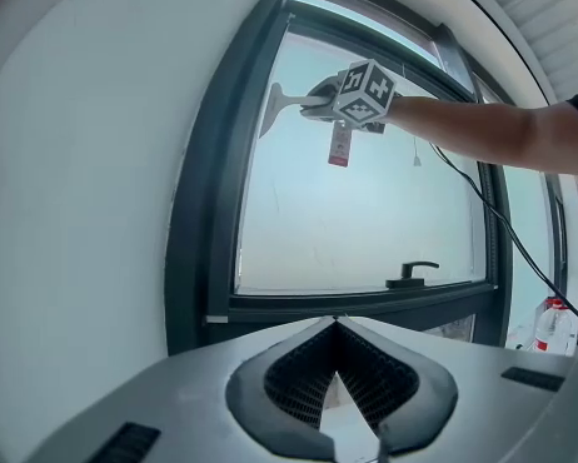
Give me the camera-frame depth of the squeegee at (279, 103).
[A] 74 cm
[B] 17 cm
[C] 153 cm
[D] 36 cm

D

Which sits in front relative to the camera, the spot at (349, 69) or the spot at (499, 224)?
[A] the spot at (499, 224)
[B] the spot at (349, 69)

B

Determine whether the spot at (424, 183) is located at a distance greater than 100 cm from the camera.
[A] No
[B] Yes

A

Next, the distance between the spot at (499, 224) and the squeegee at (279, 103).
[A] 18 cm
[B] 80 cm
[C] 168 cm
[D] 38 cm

B

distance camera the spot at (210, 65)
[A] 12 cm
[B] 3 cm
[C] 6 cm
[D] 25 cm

D

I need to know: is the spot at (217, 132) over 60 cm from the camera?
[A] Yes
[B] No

B

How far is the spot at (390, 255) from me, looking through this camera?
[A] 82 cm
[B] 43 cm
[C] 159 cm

B

